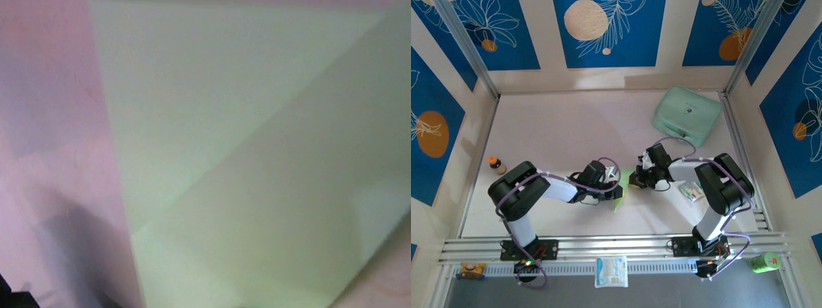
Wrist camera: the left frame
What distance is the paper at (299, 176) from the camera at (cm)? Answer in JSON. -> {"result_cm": 6.8}
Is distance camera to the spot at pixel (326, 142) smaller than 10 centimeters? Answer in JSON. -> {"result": true}
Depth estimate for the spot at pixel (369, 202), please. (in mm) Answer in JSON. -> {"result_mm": 58}
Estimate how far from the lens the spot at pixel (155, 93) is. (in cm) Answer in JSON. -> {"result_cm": 9.4}
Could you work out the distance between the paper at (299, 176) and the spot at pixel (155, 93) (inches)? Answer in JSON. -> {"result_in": 1.6}
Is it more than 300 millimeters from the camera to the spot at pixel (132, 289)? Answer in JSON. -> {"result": false}
